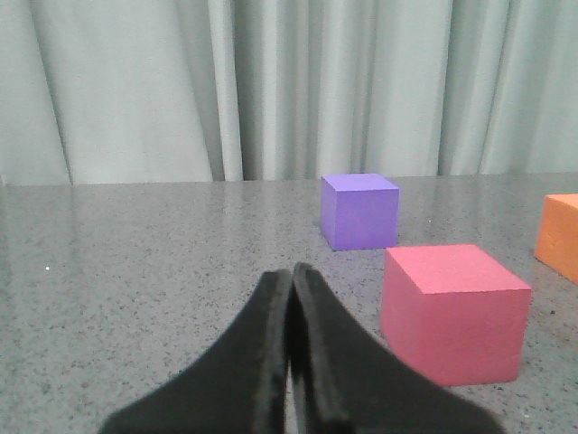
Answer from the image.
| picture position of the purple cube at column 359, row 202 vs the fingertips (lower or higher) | higher |
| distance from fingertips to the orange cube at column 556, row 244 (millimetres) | 354 |
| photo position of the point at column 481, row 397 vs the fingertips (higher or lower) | lower |
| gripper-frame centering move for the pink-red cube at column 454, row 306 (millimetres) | 88 to the right and 64 down |
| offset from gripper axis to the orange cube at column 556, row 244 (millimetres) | 233 to the right and 100 down |
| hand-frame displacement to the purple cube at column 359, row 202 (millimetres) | 69 to the right, 76 down and 286 forward |
